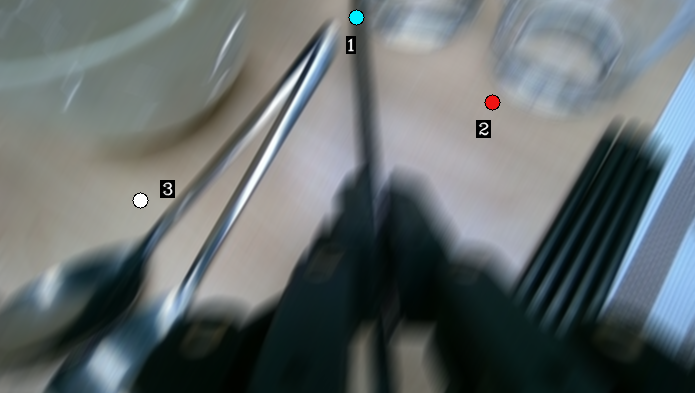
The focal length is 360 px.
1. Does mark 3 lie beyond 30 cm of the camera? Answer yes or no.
no
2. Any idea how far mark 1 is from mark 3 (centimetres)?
Somewhere around 13.8 cm.
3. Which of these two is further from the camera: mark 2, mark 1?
That's mark 1.
